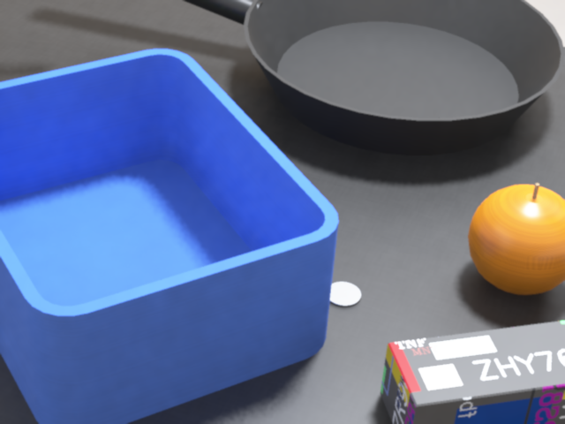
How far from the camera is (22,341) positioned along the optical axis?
626mm

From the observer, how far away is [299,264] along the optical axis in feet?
2.124

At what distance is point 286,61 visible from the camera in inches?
37.50

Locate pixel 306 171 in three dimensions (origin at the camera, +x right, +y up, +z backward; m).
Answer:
(0.017, 0.028, -0.843)

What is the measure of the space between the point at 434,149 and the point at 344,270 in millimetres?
145

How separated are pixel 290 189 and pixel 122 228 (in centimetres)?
13.6

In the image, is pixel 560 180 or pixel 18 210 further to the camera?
pixel 560 180

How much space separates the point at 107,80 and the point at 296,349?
222 millimetres

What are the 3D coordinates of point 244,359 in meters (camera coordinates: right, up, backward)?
(-0.021, -0.081, -0.669)

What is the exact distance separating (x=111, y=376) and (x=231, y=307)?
7.1 cm

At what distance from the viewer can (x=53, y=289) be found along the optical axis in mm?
726

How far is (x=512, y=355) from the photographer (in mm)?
650

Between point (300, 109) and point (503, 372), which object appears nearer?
point (503, 372)

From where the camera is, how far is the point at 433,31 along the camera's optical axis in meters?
1.005

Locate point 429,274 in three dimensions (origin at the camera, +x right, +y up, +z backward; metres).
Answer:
(0.092, -0.039, -0.762)

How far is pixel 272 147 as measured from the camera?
2.332 feet

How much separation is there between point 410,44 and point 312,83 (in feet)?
0.347

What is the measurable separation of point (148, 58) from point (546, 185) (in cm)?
28.7

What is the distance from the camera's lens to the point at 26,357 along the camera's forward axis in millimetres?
627

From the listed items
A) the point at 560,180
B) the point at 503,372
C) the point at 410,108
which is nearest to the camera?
the point at 503,372

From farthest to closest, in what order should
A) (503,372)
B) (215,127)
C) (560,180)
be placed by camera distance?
1. (560,180)
2. (215,127)
3. (503,372)

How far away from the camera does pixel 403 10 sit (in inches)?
39.84
